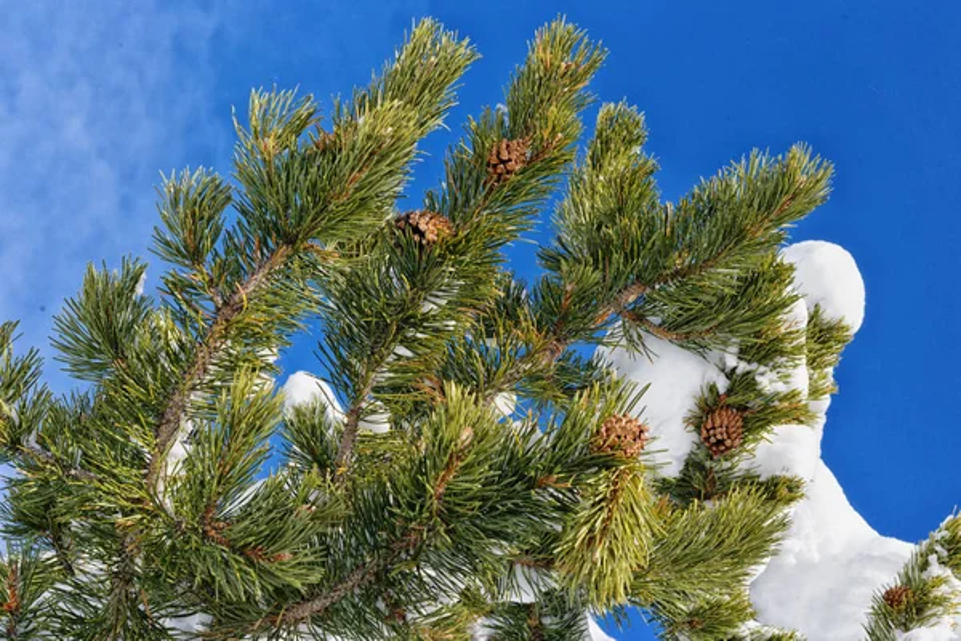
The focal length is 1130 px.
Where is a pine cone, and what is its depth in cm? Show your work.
Position in the image: (425, 226)
Edge pixels: (396, 221), (452, 231)
Apparent span = √((452 − 396)² + (231 − 221)²) = 57 px
True span ≈ 4.9 cm
Depth = focal length × true span / apparent span = 1130 × 4.9 / 57 = 97.1 cm
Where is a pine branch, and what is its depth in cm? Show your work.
Position in the image: (205, 361)
Edge pixels: (148, 486), (282, 245)
Apparent span = √((282 − 148)² + (486 − 245)²) = 276 px
True span ≈ 22.3 cm
Depth = focal length × true span / apparent span = 1130 × 22.3 / 276 = 91.3 cm
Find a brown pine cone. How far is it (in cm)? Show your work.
Position in the image: (622, 436)
Edge pixels: (595, 438), (646, 435)
Apparent span = √((646 − 595)² + (438 − 435)²) = 51 px
True span ≈ 3.8 cm
Depth = focal length × true span / apparent span = 1130 × 3.8 / 51 = 84.2 cm
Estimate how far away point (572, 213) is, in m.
1.164
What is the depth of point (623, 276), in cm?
109.3
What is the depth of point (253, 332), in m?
0.938
